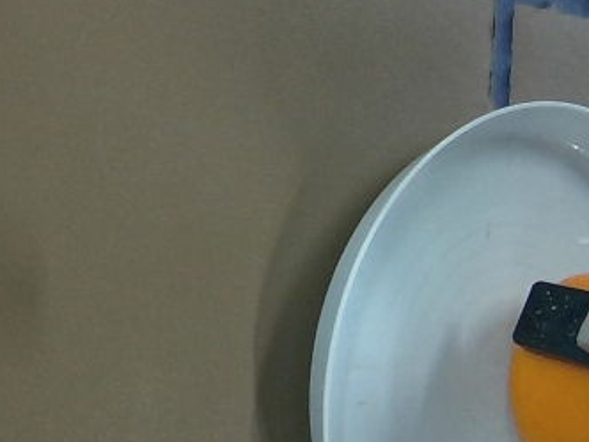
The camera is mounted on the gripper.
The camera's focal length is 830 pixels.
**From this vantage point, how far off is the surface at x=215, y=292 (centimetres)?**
24.3 centimetres.

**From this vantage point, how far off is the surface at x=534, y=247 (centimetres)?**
31.2 centimetres.

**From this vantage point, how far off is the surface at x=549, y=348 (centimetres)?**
27.4 centimetres.

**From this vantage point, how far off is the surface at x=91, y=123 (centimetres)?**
21.8 centimetres.

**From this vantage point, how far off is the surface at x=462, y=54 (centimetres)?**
29.1 centimetres.

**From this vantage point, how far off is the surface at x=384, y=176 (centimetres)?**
27.5 centimetres.

